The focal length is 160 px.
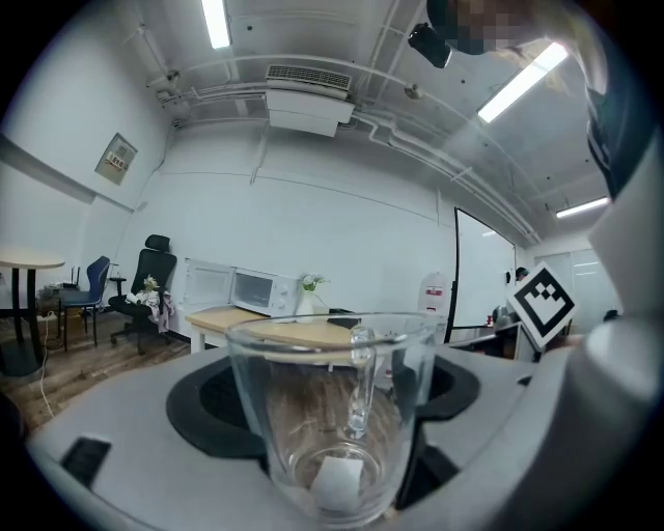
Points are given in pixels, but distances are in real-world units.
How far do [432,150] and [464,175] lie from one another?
753mm

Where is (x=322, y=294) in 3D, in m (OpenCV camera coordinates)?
(-0.098, 0.314, 1.720)

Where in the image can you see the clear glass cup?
[331,409]

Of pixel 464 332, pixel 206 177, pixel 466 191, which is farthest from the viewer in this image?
pixel 466 191

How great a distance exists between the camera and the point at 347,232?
6.012ft

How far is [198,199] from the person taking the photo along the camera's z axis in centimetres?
157.1

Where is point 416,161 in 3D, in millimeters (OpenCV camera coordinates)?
(1440, -1766, 2151)

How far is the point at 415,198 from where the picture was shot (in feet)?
6.724

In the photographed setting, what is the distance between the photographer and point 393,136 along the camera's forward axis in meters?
1.543

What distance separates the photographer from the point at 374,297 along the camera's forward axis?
1.812m

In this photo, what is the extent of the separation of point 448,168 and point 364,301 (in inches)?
87.76

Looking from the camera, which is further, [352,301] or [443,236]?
[443,236]

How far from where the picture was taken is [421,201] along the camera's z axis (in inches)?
81.24

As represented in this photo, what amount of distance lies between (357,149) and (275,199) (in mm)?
1427

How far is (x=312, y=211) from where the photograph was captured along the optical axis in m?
1.795

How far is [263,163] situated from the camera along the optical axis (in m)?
1.764

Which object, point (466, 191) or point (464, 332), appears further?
point (466, 191)

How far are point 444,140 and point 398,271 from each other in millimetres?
2010
